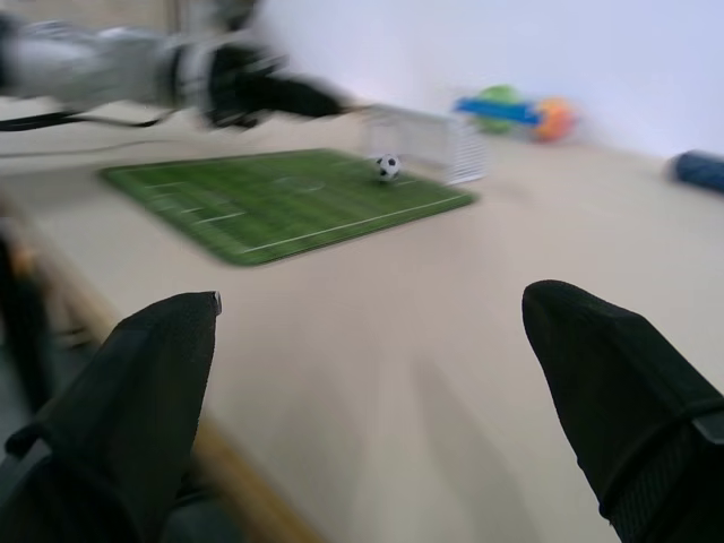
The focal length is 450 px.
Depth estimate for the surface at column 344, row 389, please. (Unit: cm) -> 15.1 cm.
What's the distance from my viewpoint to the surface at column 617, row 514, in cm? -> 6.8 cm.
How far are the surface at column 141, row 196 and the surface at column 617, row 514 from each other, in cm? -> 30.7 cm.
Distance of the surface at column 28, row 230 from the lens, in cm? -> 24.4 cm.
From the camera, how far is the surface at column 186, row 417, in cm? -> 7.9 cm.
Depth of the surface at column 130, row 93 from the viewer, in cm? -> 35.0 cm.
